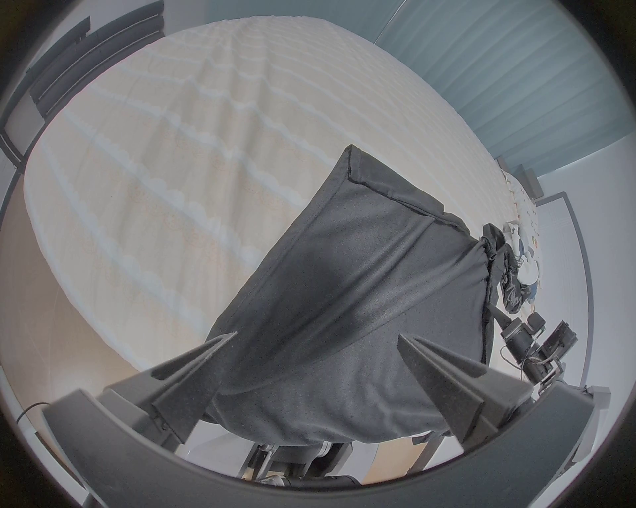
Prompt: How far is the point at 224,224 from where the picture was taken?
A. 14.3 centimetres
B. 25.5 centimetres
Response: A

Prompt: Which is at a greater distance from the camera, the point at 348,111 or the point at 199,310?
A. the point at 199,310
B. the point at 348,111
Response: B

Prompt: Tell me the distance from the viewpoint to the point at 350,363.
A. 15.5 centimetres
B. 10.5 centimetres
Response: A

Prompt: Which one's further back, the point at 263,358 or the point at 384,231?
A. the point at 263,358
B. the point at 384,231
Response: B

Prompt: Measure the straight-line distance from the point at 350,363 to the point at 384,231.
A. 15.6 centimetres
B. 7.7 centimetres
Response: A

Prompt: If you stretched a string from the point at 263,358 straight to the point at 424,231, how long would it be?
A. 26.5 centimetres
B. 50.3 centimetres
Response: A

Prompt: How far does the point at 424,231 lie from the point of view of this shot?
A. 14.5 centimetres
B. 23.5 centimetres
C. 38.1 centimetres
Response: B

